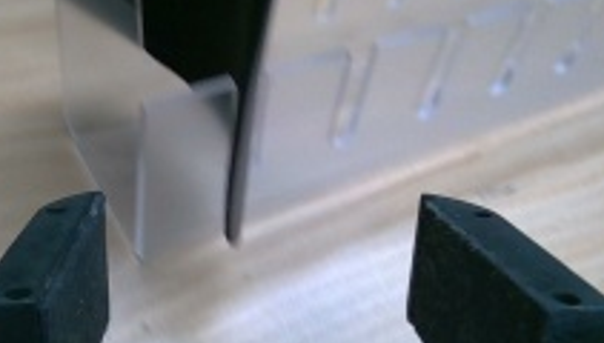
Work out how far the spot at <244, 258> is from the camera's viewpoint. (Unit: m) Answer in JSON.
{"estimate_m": 0.253}

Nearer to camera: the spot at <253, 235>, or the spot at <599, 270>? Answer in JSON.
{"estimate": "spot at <253, 235>"}

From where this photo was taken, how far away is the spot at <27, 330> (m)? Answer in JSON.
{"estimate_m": 0.066}

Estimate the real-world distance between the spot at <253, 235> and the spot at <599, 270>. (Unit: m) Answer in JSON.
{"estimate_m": 0.160}

